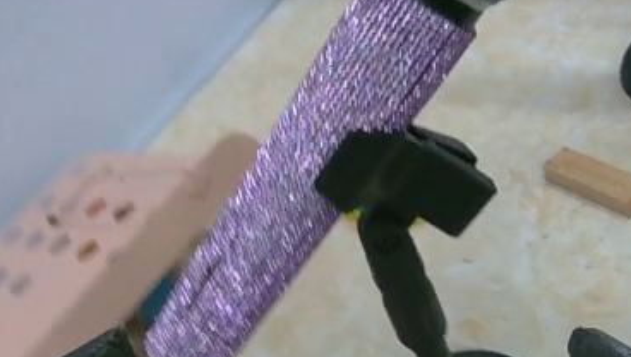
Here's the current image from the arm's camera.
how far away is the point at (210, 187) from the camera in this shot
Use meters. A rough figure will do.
0.52

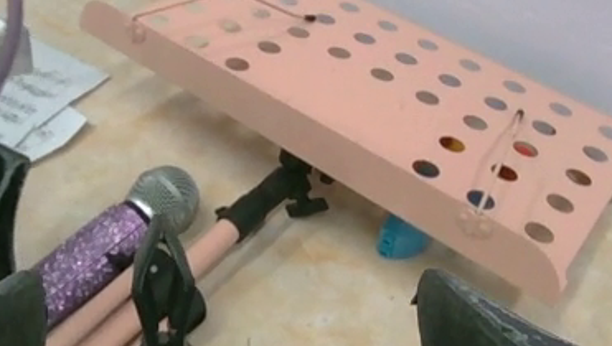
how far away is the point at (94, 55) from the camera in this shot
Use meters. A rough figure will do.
0.69

